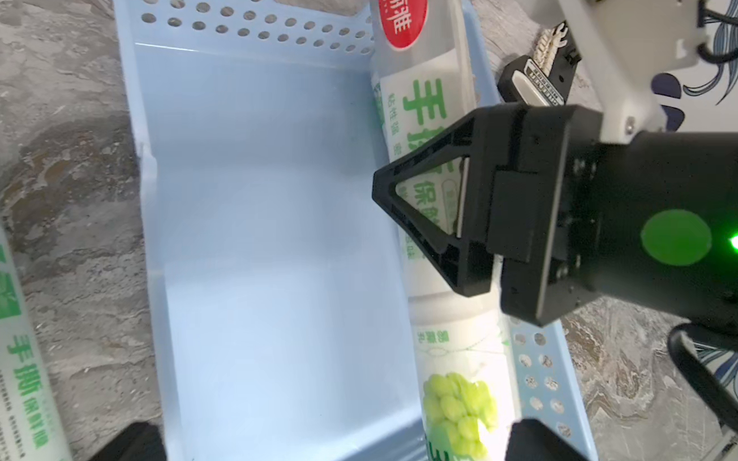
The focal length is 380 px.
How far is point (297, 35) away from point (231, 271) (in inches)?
6.36

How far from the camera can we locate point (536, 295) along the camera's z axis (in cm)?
12.5

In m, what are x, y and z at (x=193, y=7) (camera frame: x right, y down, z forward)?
(-0.107, -0.127, 0.222)

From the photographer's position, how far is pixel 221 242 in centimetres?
23.5

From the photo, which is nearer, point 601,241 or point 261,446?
point 601,241

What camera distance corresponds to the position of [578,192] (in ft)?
0.43

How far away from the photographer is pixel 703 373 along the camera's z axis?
135 mm

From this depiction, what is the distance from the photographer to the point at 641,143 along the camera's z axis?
5.14 inches

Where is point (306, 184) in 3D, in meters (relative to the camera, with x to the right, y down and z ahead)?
(-0.047, -0.032, 0.278)

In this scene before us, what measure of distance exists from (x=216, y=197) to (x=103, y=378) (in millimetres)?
113

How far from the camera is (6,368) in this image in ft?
0.45

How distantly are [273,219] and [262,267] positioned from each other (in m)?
0.03

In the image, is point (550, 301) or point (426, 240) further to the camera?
point (426, 240)

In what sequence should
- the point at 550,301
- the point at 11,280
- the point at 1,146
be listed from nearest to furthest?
the point at 550,301 → the point at 11,280 → the point at 1,146

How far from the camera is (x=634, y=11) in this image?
14.9cm

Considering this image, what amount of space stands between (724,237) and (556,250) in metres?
0.04

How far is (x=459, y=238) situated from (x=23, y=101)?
238 millimetres

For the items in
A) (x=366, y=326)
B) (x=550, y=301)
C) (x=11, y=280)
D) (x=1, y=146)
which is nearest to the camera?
(x=550, y=301)

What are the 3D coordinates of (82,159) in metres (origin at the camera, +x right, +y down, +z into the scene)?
(-0.163, -0.038, 0.202)

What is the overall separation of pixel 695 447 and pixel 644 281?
1.793ft

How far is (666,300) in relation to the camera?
126 millimetres

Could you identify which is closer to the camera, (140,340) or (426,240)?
(426,240)

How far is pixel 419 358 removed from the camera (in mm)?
188
